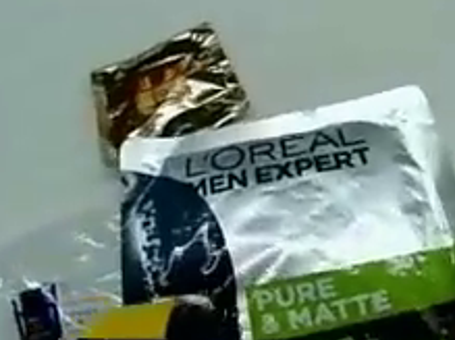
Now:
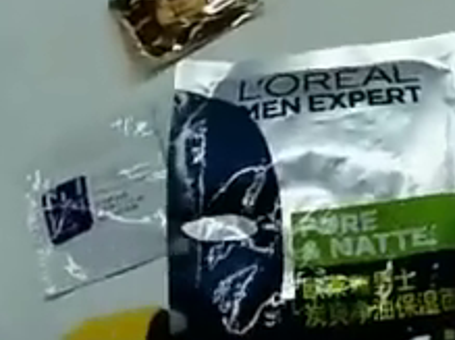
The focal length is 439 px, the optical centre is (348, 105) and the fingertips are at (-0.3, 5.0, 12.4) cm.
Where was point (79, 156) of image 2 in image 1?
[49, 256]
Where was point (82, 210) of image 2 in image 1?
[52, 318]
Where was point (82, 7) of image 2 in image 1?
[69, 75]
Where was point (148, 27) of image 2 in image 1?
[127, 115]
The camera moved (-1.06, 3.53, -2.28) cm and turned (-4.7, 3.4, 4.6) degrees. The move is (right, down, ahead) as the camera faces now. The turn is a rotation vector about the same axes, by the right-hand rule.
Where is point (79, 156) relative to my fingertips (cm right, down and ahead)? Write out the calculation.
In image 1: (49, 256)
Lens distortion: too large to triangulate
Depth by eye: about 15.1 cm
Right of the camera: about -10.7 cm
Down from the camera: about 2.1 cm
From the fingertips = (right, down, depth) - fingertips = (-10.7, 2.1, 15.1) - (-0.3, 5.0, 12.4) = (-10.4, -2.9, 2.7) cm
Between the fingers? no
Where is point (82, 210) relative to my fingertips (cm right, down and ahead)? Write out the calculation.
In image 1: (52, 318)
Lens distortion: too large to triangulate
Depth by eye: about 13.8 cm
Right of the camera: about -9.9 cm
Down from the camera: about 3.9 cm
From the fingertips = (right, down, depth) - fingertips = (-9.9, 3.9, 13.8) - (-0.3, 5.0, 12.4) = (-9.6, -1.1, 1.4) cm
Between the fingers? no
